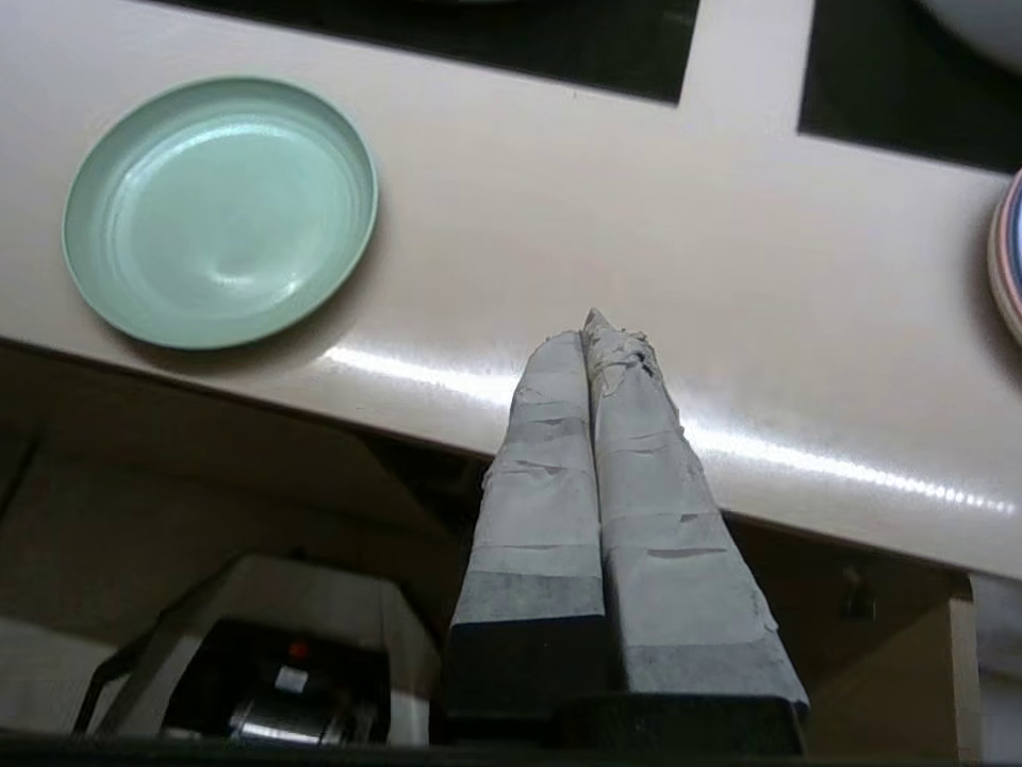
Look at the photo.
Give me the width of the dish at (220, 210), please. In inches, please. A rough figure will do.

The real-world width of the dish at (220, 210) is close to 8 inches.

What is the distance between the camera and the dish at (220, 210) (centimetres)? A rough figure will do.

The distance between the lens and the dish at (220, 210) is 44 centimetres.

